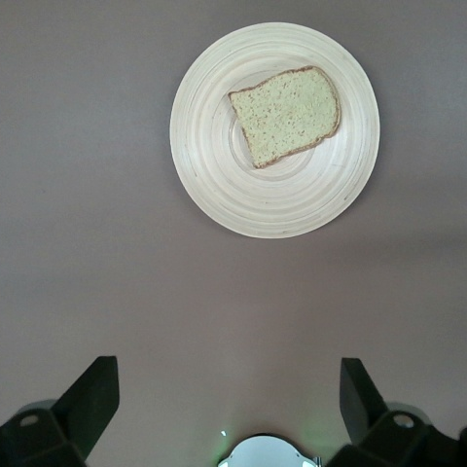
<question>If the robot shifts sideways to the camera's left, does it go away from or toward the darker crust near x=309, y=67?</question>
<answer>away from</answer>
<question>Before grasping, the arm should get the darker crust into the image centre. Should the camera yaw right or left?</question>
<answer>right</answer>
